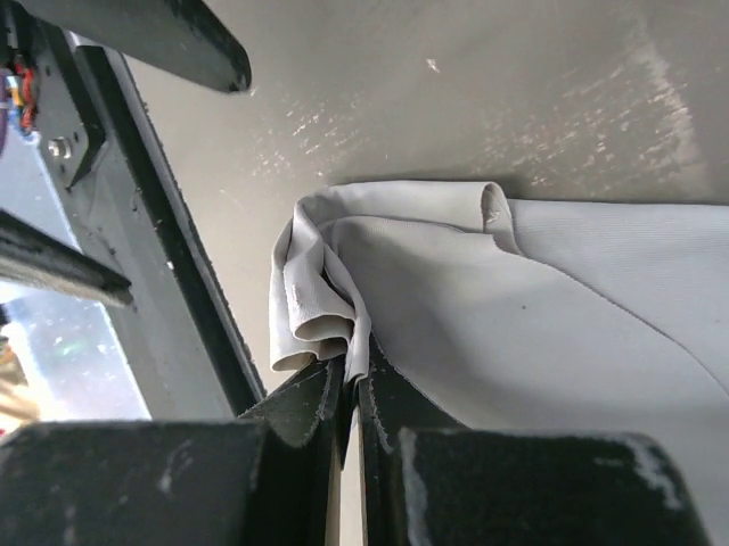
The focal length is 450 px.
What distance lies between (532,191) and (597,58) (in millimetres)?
29

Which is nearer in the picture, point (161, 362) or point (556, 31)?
point (556, 31)

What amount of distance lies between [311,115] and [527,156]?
7.2 cm

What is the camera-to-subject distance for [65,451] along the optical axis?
0.032 meters

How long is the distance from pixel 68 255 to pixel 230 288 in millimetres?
127

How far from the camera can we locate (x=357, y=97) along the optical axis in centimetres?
12.8

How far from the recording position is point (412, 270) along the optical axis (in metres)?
0.128

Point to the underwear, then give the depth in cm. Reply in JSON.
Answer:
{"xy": [525, 307], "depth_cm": 11.0}

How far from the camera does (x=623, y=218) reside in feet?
0.304

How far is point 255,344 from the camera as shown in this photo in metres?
0.206

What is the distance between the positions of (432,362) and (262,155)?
9.6 cm

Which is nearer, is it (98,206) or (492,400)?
(492,400)

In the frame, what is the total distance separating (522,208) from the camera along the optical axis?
0.347ft

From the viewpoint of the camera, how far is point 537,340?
0.361 ft

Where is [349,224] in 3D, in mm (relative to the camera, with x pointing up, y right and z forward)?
(16, -5, 136)

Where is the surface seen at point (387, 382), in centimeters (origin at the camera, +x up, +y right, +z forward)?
(-2.3, 0.5, 9.6)

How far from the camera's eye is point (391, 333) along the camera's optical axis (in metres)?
0.138

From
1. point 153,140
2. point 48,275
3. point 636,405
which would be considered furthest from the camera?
point 153,140
